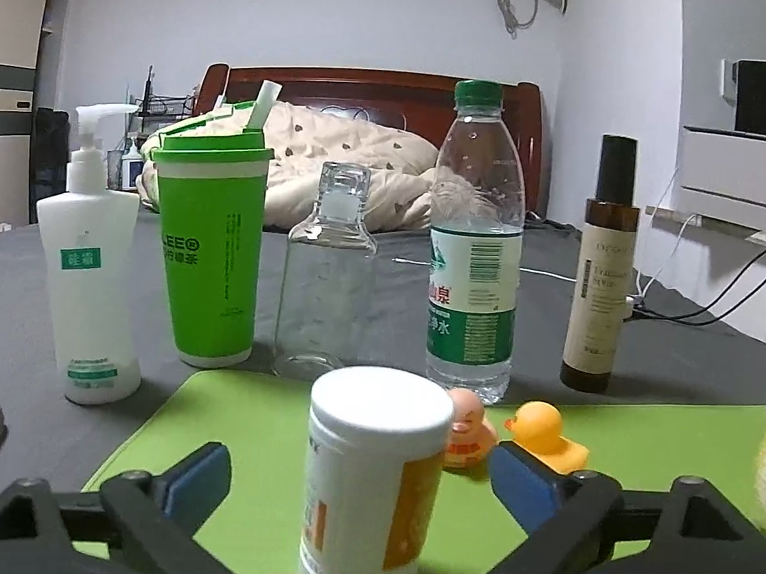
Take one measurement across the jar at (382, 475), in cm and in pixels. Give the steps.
Physical span ≈ 4.0 cm
Edges: (305, 470), (439, 480)
Span in the image = √((439 − 305)² + (480 − 470)²) = 134 px
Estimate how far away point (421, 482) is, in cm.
13.6
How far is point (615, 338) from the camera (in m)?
0.349
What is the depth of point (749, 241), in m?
0.560
